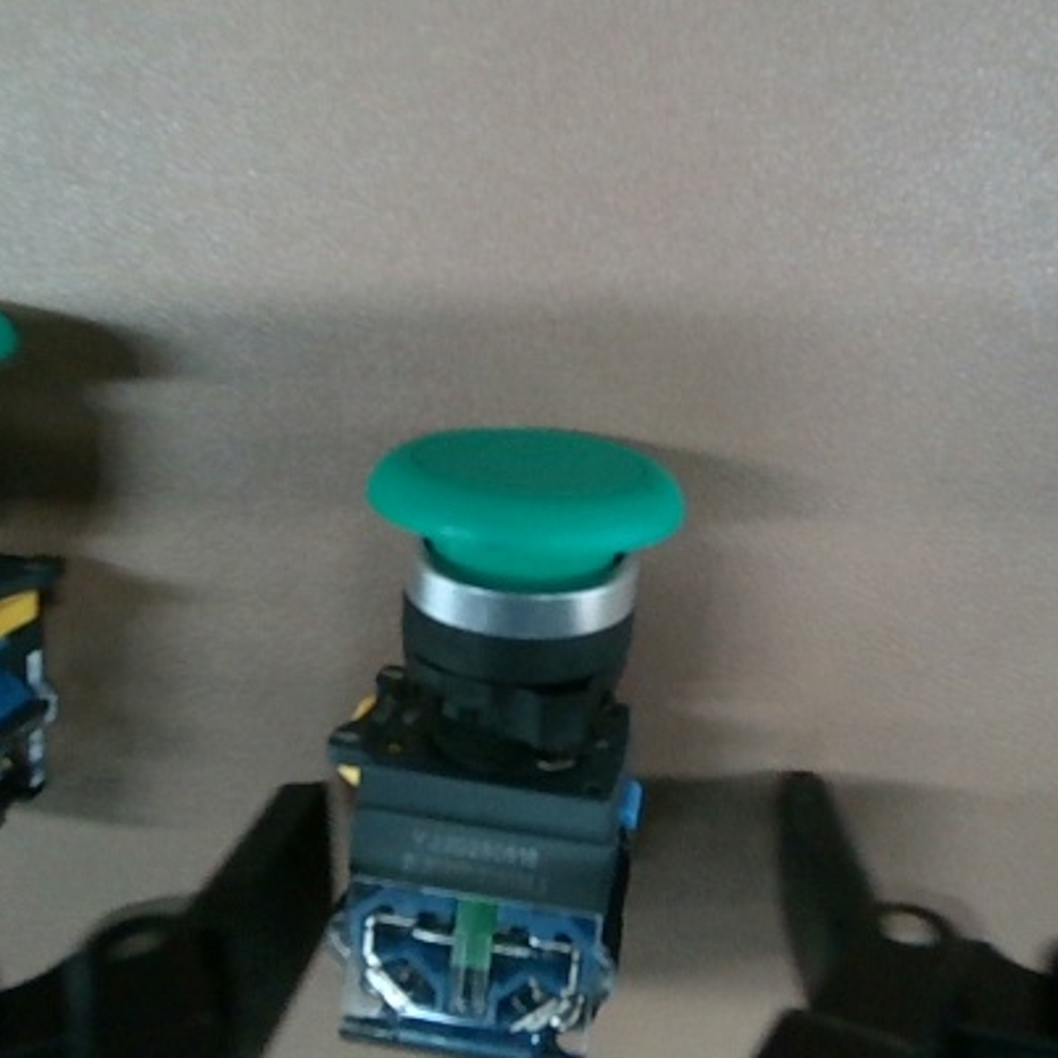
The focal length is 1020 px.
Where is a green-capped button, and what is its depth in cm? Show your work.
Position in the image: (527, 511)
Edges: (377, 510), (682, 510)
Span in the image = 682 - 377 = 305 px
True span ~ 3.6 cm
Depth = focal length * true span / span in the image = 1020 * 3.6 / 305 = 12.0 cm
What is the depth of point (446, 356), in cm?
14.4
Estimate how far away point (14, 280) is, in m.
0.15
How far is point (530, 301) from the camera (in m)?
0.14
